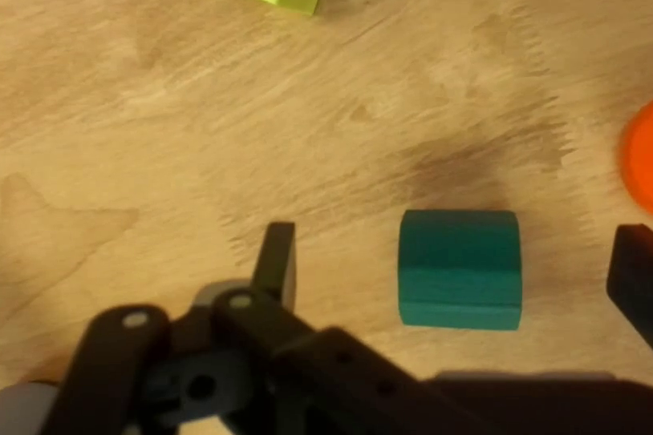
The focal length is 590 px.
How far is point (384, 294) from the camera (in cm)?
22.9
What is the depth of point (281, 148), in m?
0.225
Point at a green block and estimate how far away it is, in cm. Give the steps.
Position in the image: (458, 263)
Edges: (398, 270), (521, 270)
Size in the image = 521 − 398 = 123 px
Physical size ≈ 3.7 cm
Depth = focal length × physical size / size in the image = 590 × 3.7 / 123 = 17.7 cm
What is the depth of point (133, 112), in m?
0.235
